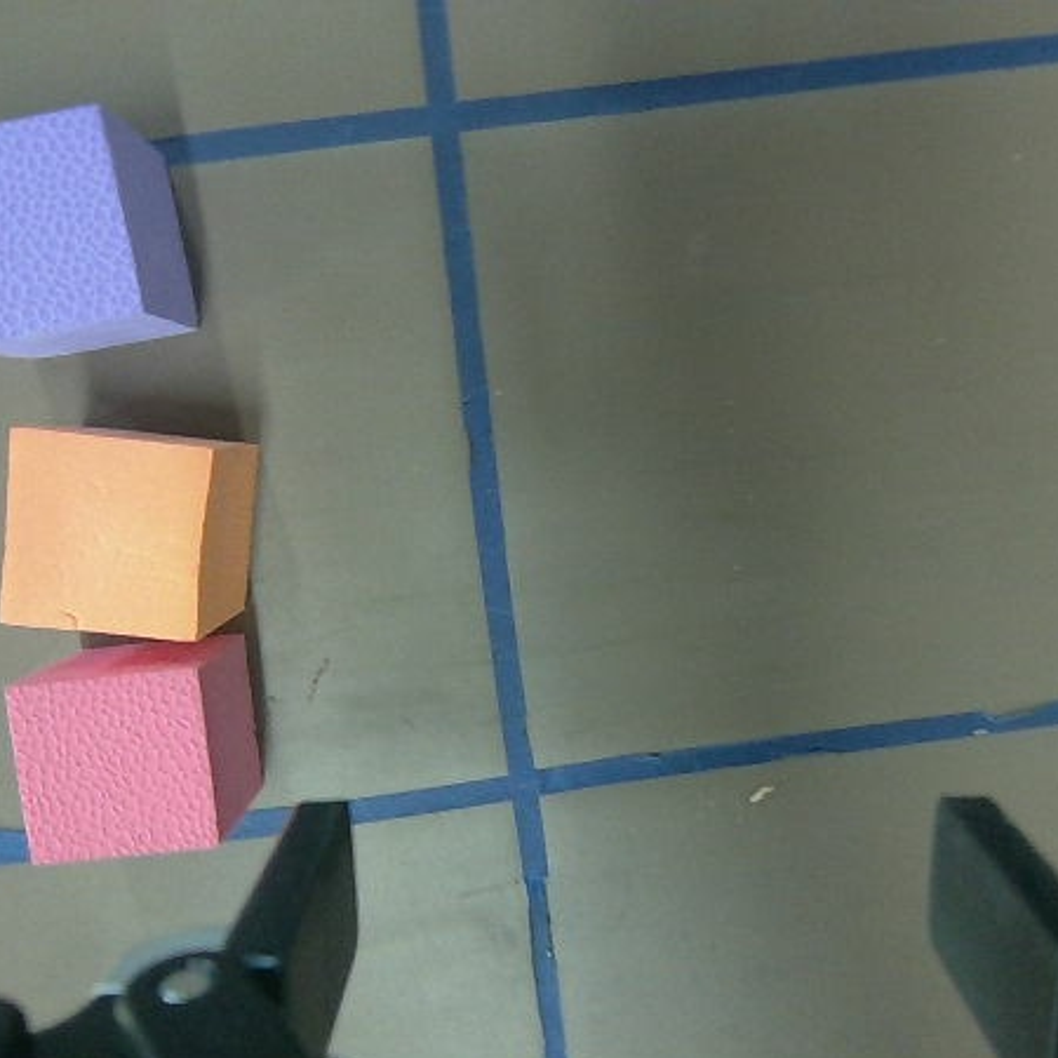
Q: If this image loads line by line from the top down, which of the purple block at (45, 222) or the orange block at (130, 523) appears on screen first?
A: the purple block
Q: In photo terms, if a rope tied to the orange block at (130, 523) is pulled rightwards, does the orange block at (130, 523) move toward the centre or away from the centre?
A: toward the centre
